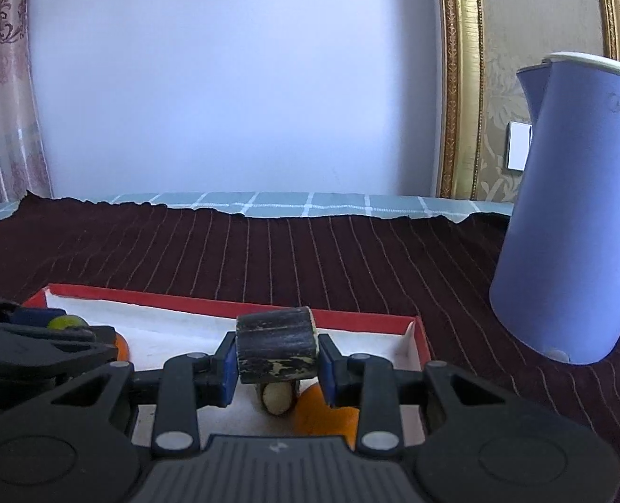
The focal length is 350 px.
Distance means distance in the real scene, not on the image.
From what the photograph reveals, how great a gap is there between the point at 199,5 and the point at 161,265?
0.67 meters

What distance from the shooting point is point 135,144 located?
84.7 centimetres

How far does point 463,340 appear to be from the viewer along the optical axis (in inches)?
9.94

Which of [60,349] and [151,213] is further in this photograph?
[151,213]

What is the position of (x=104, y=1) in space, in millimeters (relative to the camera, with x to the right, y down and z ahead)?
(-546, -704, 660)

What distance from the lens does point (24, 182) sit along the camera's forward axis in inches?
35.77

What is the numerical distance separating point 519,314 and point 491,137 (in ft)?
1.45

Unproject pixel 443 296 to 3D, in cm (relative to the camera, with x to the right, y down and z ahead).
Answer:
(12.4, 4.1, 30.7)

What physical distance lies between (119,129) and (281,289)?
813 millimetres

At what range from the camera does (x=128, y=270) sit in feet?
1.13

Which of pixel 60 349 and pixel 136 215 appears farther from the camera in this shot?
pixel 136 215

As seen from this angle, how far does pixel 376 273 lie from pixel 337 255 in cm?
5.2

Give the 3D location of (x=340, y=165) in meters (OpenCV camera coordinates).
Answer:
(0.069, -0.193, 0.770)

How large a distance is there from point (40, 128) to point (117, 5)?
0.52m

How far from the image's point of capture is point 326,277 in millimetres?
339

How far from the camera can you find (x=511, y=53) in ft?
1.59

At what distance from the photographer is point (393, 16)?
1.940 feet

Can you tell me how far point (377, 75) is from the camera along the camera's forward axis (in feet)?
2.17

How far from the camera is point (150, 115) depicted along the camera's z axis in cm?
80.0

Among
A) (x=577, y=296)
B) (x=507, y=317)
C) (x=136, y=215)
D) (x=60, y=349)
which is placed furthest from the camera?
(x=136, y=215)

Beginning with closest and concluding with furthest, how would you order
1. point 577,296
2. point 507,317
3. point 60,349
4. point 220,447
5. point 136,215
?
point 220,447
point 60,349
point 577,296
point 507,317
point 136,215

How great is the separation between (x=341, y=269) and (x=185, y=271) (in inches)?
6.29

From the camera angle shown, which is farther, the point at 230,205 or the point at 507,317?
the point at 230,205
